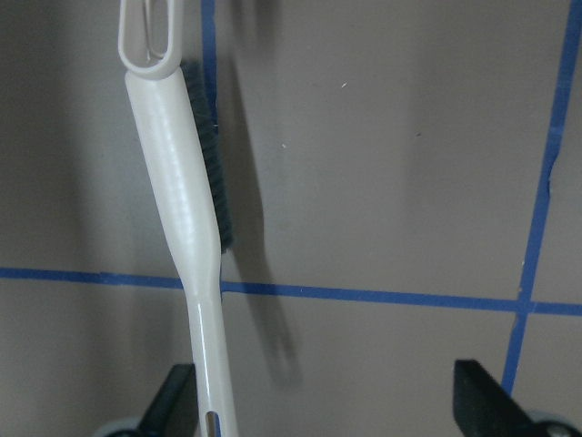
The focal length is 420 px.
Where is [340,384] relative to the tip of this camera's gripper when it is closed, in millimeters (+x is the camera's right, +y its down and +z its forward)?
(27, 85, 200)

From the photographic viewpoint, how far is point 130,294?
1.172 feet

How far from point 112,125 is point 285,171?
13.5cm

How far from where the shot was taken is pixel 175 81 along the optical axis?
9.73 inches

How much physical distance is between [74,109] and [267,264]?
0.188m

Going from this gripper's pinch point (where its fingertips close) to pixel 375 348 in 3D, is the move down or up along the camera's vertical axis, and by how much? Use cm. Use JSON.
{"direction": "down", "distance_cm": 4.9}

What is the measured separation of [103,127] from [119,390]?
23.8 centimetres

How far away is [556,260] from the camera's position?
30.9 cm

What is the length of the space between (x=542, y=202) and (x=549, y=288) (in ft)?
0.223

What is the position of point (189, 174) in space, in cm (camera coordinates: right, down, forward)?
(-6.7, -2.6, 26.2)

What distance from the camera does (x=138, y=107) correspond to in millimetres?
254

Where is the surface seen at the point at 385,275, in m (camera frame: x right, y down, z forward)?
(0.069, 0.047, 0.328)

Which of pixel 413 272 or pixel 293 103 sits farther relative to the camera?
pixel 413 272

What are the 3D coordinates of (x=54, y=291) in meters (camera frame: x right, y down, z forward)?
(-0.211, 0.066, 0.365)

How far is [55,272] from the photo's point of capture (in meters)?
0.359

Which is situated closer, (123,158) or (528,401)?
(123,158)

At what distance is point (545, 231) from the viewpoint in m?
0.305

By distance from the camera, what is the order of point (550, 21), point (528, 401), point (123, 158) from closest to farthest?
point (550, 21)
point (123, 158)
point (528, 401)

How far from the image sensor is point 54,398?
0.397 meters

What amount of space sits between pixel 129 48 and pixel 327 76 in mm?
128

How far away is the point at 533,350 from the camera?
13.07 inches

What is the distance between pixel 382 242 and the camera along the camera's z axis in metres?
0.320

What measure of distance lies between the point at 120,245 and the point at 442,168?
259 mm

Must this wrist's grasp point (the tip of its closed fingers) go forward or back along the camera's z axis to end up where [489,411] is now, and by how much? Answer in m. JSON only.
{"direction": "back", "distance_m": 0.041}

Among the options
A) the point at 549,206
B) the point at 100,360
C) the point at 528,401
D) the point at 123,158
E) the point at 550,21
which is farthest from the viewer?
the point at 100,360

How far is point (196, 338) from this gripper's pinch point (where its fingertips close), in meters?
0.153
